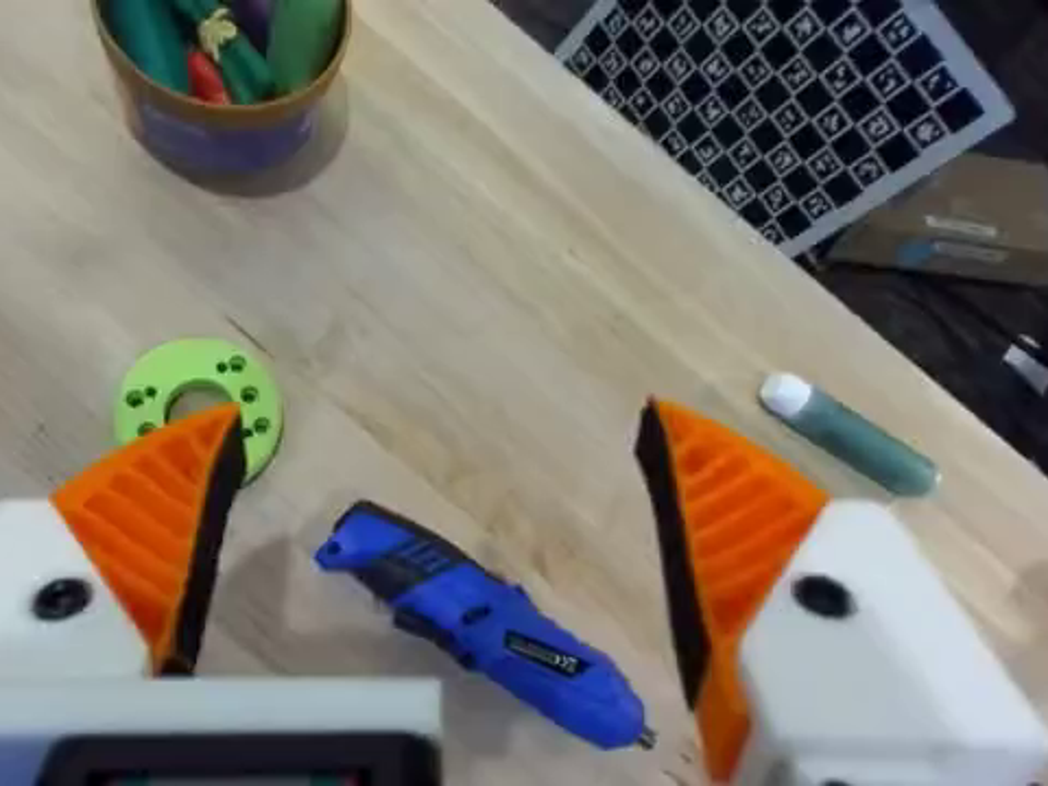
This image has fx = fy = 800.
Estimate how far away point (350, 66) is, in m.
0.55
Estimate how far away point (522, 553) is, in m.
0.49
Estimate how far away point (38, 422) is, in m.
0.43
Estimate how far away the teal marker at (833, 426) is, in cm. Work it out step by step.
Actual size ≈ 13.8 cm
Endpoints: (762, 381), (932, 489)
Size in the image = √((932 − 762)² + (489 − 381)²) = 201 px
Distance from the camera = focal length × actual size / size in the image = 800 × 13.8 / 201 = 54.9 cm
